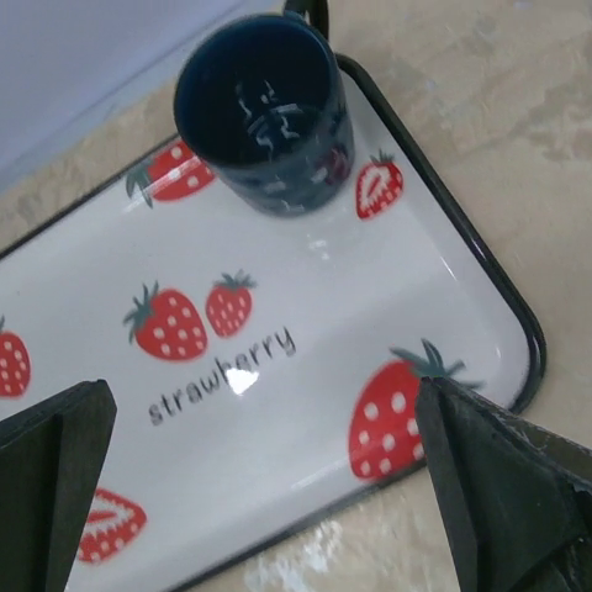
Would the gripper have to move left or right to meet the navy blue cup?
Left.
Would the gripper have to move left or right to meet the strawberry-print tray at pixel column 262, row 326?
Left.
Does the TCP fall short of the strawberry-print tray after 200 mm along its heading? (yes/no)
No.
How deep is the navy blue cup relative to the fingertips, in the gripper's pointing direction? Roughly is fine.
223 mm forward.
